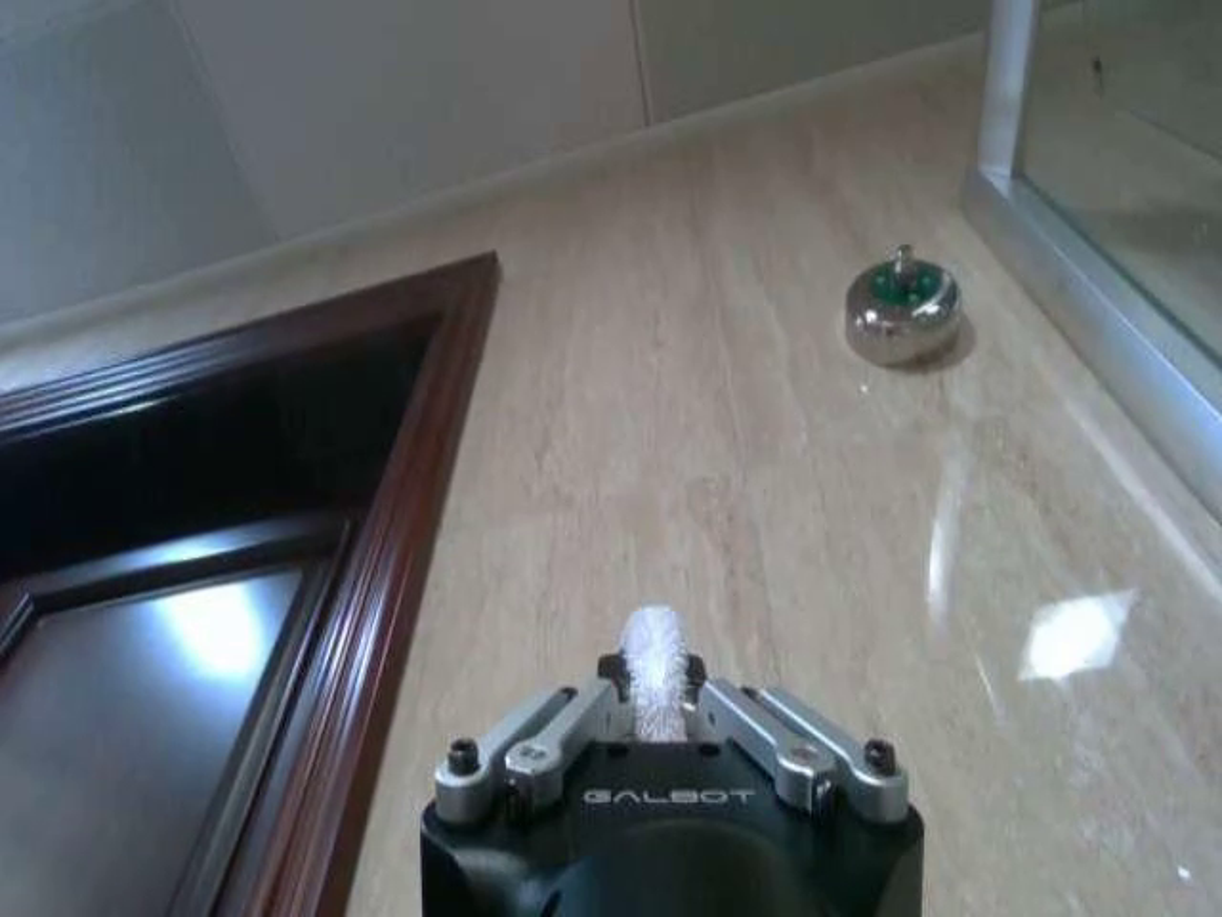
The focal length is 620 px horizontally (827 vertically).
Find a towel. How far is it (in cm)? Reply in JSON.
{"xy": [653, 650], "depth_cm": 19.9}
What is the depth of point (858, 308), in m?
0.53
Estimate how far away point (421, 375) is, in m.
0.65
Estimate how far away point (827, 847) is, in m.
0.12
